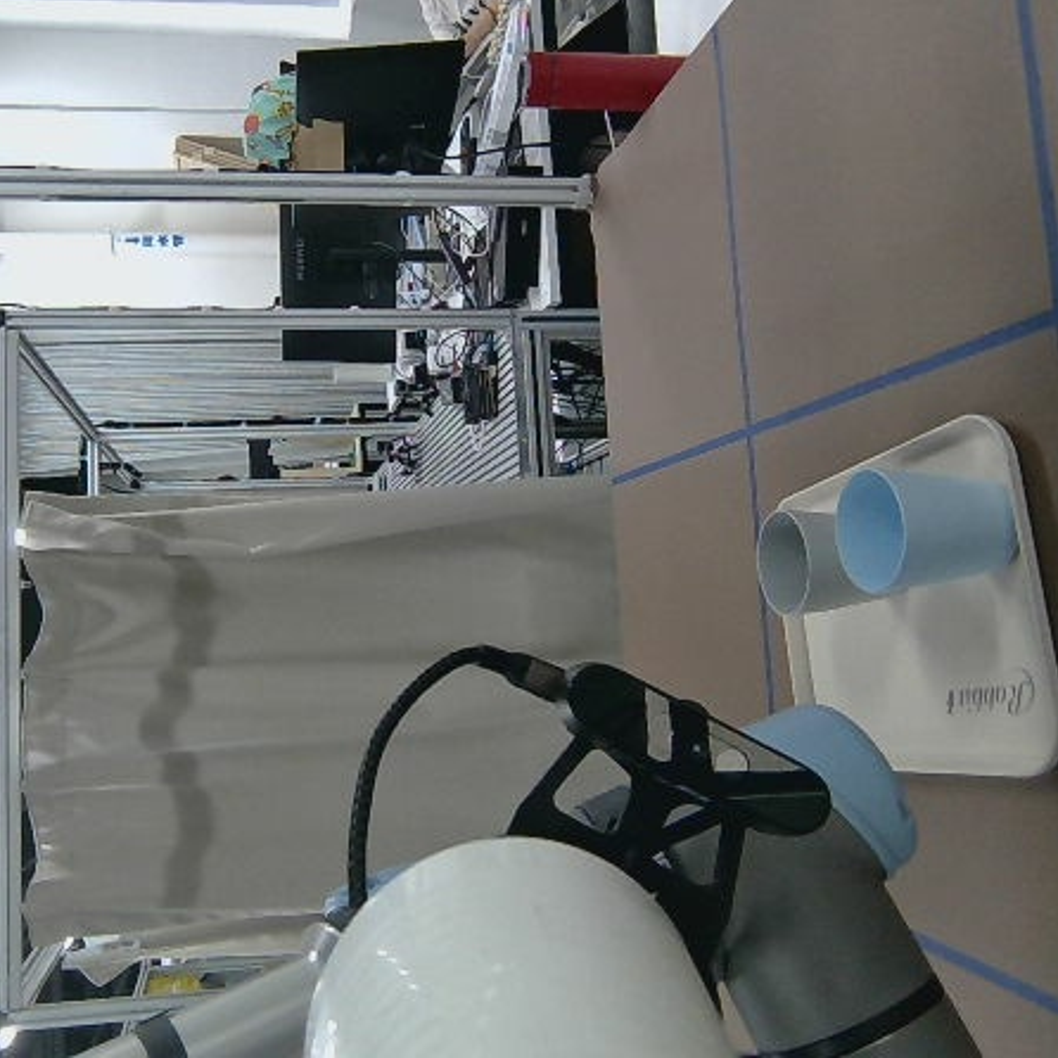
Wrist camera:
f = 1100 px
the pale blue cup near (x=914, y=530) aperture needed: 0.065 m.
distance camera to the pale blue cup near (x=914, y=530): 0.639 m.
